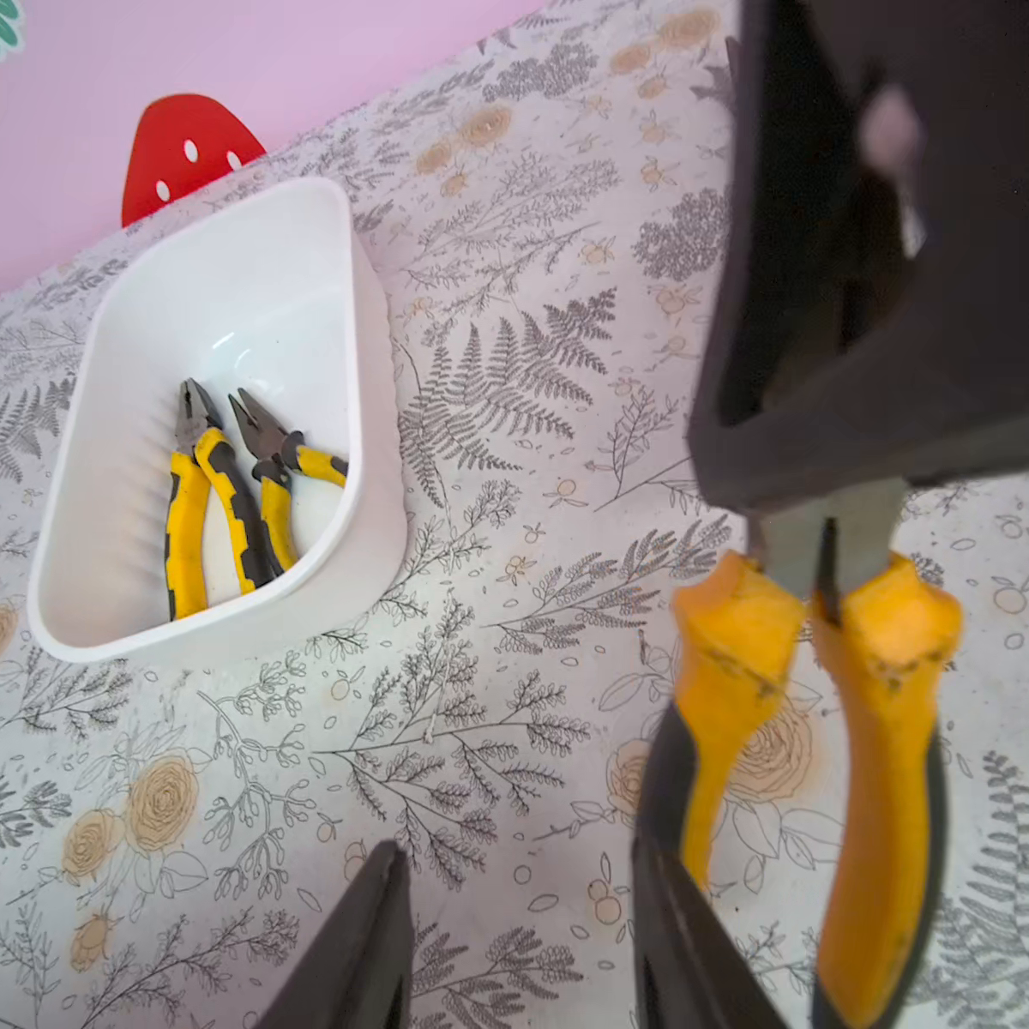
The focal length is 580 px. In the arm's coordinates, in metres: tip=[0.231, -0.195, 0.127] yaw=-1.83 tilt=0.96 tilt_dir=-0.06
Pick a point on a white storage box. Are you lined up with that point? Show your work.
White storage box: at (234, 623)
Spot straight below the gripper: (636, 849)
Error right in the picture ~ -0.139 m
Error up in the picture ~ 0.072 m
Picture right, in the arm's axes = (cos(yaw), sin(yaw)) = (cos(-1.83), sin(-1.83)) = (-0.256, -0.967)
Picture up, in the arm's axes = (-sin(yaw), cos(yaw)) = (0.967, -0.256)
Move = error right * picture right + error up * picture up = -0.139 * (-0.256, -0.967) + 0.072 * (0.967, -0.256) = (0.105, 0.116) m
Target = tip + move = (0.231, -0.195) + (0.105, 0.116) = (0.336, -0.079) m
Distance to move = sqrt(0.105**2 + 0.116**2) = 0.156 m
Lined up (within 0.02 m)? 0.156 >= 0.02, so no
